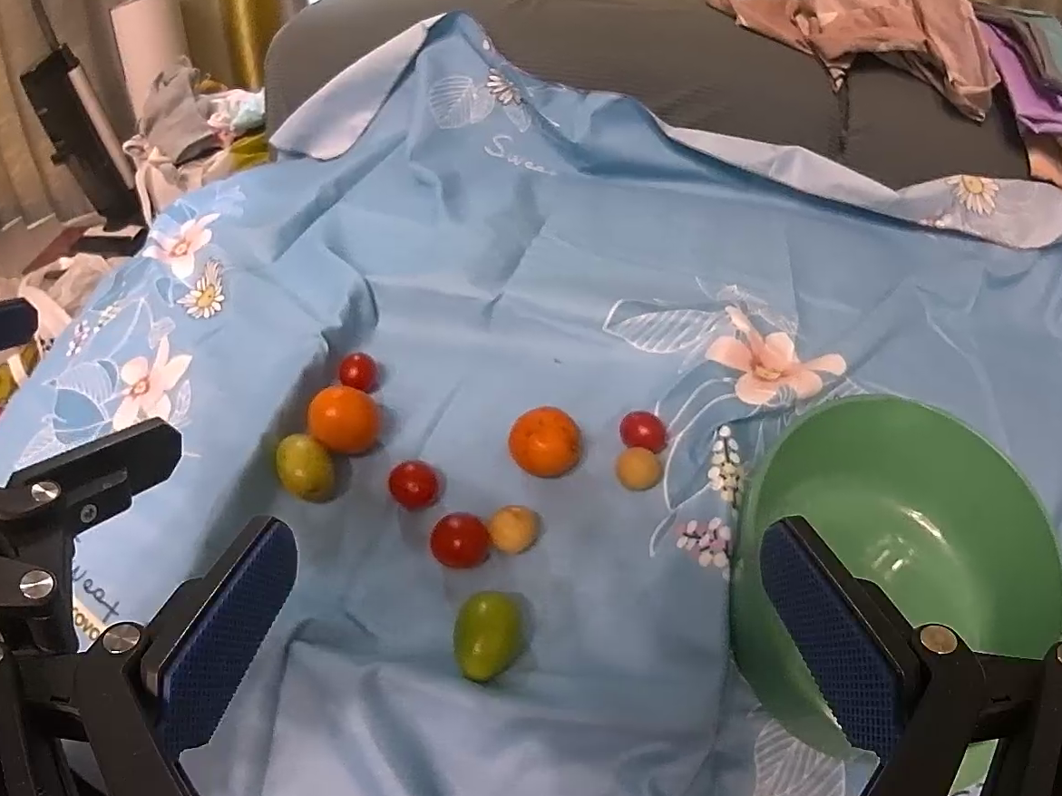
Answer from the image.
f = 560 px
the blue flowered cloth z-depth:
47.8 centimeters
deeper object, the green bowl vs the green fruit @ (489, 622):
the green bowl
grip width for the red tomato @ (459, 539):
3.2 centimeters
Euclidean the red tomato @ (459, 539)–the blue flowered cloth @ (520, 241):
28.2 centimeters
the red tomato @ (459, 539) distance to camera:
27.8 centimeters
